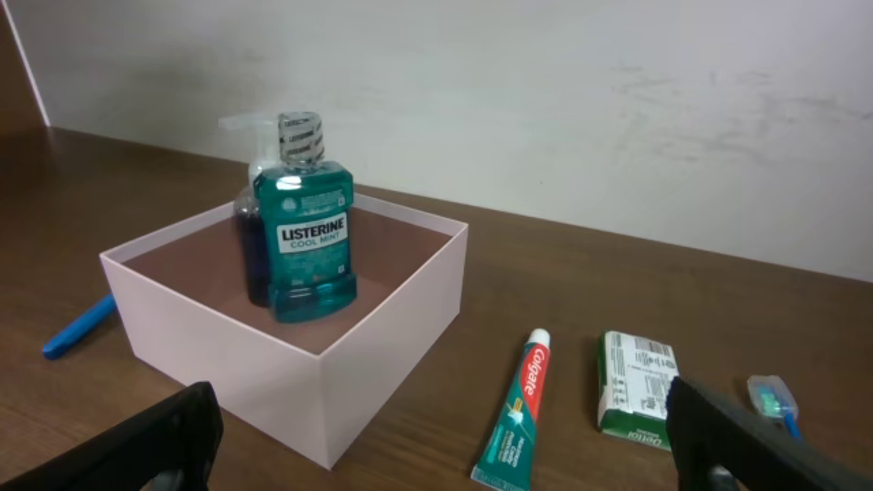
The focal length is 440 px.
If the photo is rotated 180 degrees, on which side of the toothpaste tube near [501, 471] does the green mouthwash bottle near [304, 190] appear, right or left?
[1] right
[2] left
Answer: 1
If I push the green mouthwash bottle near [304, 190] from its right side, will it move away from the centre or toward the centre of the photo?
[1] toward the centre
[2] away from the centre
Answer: 2
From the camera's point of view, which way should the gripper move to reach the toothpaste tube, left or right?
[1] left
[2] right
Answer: 2
